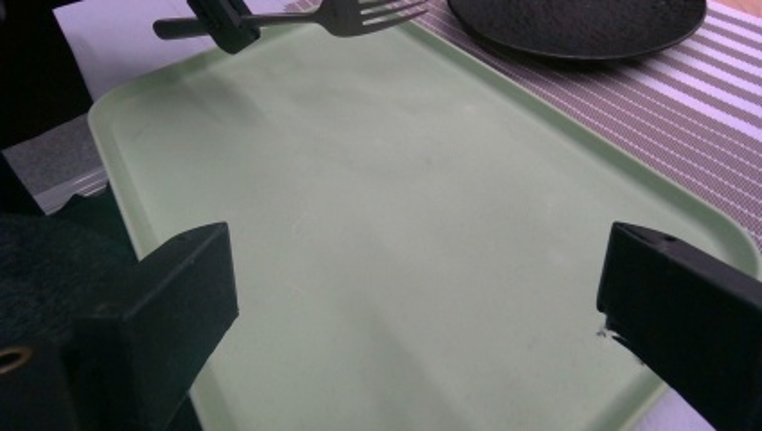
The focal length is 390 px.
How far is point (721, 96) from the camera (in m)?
0.278
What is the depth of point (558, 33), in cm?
32.4
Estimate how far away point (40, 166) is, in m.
1.195
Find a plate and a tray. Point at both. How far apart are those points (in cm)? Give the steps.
Plate: at (556, 29), depth ≈ 32.8 cm
Tray: at (419, 200), depth ≈ 23.7 cm
Offset in the image plane ≈ 19.4 cm
Depth offset = 32.8 - 23.7 = 9.1 cm
Total distance = √(offset in the image plane² + depth offset²) = √(19.4² + 9.1²) = 21.4 cm
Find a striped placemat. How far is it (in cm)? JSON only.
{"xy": [671, 103], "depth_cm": 27.7}
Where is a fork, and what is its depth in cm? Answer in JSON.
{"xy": [351, 18], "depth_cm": 26.1}
